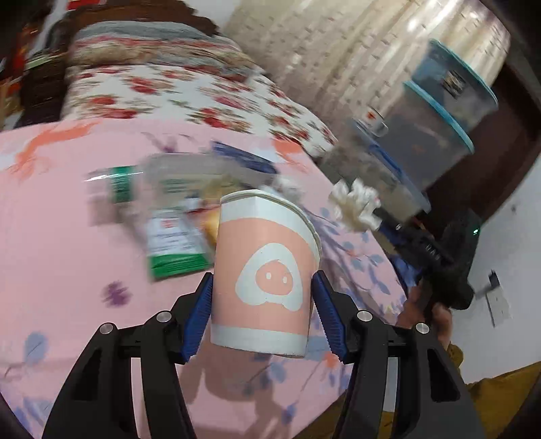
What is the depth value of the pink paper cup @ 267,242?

10.8 centimetres

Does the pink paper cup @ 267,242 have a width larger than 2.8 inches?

no

